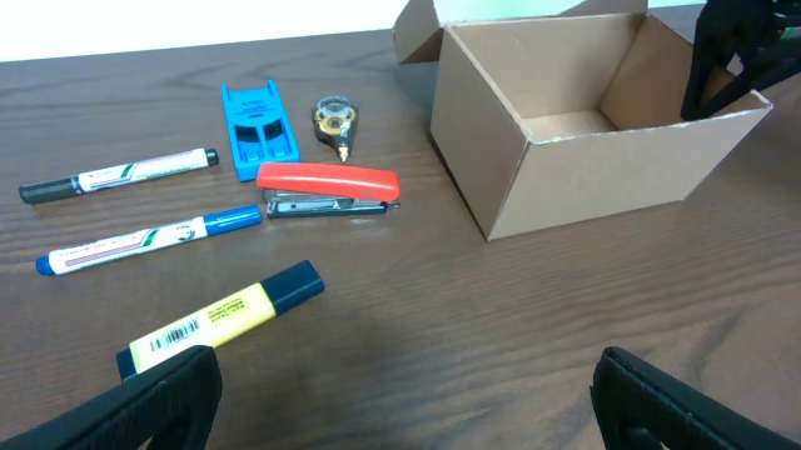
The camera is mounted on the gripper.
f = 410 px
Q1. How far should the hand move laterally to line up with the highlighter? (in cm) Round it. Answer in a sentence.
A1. The sideways correction needed to align the end effector with the highlighter is 10 cm to the left.

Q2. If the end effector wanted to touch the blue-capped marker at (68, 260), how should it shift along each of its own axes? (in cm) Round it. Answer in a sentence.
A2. Using the gripper's own axes, the move from the fingertips to the blue-capped marker at (68, 260) is 22 cm to the left, 6 cm down and 15 cm forward.

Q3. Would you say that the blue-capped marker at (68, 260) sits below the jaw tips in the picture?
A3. No.

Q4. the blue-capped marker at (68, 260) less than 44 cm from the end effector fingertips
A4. yes

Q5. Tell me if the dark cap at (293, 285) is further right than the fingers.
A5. no

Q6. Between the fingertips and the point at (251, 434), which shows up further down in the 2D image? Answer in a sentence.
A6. In the 2D image, the point at (251, 434) appears further down.

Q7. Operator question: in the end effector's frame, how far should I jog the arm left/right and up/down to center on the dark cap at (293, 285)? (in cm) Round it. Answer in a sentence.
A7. The alignment correction needed for the dark cap at (293, 285) in gripper coordinates is 7 cm to the left and 7 cm down.

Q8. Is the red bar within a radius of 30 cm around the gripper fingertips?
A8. yes

